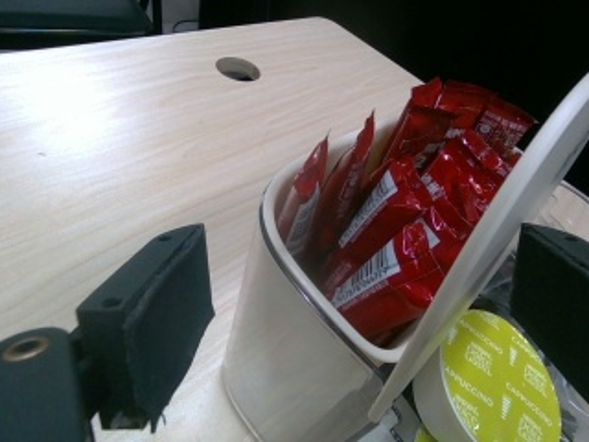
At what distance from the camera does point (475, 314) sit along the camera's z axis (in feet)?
0.49

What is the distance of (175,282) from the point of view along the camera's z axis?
0.263 feet

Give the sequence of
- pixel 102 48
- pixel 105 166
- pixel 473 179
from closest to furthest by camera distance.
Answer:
pixel 473 179, pixel 105 166, pixel 102 48

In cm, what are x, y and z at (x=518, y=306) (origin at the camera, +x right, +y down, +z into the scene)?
(5.2, 2.0, 8.9)

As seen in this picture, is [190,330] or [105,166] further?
[105,166]

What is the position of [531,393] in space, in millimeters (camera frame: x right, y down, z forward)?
(85, 62, 138)

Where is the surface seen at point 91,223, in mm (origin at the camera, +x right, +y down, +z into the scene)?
(-134, 2, 272)

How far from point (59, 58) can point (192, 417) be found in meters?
0.34

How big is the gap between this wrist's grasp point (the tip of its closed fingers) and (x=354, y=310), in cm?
2.9

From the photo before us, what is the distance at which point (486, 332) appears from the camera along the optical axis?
14.6 centimetres

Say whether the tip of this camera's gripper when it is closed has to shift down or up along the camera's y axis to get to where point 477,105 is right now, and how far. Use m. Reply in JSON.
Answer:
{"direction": "up", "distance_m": 0.065}

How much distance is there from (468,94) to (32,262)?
26.0 centimetres

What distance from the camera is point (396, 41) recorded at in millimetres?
1029

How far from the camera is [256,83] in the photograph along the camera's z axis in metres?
0.44

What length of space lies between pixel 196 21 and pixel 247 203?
1.42 m

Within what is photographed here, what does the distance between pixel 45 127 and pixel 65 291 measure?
0.15 meters

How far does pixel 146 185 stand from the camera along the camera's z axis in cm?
30.6

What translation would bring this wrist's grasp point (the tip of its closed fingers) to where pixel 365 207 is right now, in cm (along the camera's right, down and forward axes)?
(0.9, -1.3, 3.4)

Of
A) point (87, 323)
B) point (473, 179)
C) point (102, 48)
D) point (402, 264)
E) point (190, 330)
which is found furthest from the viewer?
point (102, 48)

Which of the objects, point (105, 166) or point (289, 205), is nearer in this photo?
point (289, 205)

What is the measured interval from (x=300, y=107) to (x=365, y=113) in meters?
0.08

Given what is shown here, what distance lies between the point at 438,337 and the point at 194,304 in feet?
0.18

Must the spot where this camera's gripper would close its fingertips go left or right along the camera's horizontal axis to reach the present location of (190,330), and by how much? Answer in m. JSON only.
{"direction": "left", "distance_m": 0.039}

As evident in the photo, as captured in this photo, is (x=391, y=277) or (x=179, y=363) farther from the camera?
(x=391, y=277)

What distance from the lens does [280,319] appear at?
135 millimetres

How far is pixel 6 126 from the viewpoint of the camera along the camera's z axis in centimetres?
30.8

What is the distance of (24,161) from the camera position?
29.2cm
